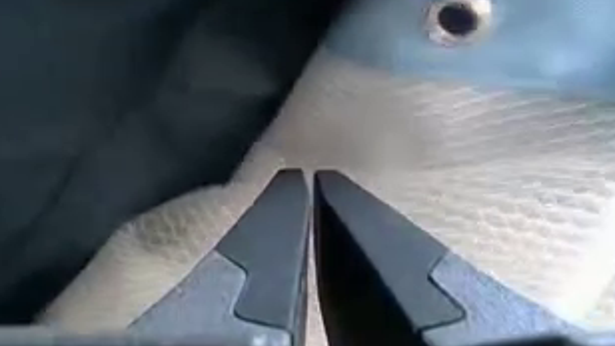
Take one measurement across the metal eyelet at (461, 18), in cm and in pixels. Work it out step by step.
Real size: about 1.2 cm
Edges: (426, 18), (490, 18)
Size in the image = 490 - 426 = 64 px
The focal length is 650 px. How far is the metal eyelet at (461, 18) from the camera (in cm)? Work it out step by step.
Distance = focal length * real size / size in the image = 650 * 1.2 / 64 = 12.2 cm
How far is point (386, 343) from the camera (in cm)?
6.7
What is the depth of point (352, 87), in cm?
13.2
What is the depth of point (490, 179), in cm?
11.8
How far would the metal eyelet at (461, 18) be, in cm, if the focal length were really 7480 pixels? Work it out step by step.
Distance = focal length * real size / size in the image = 7480 * 1.2 / 64 = 140.2 cm
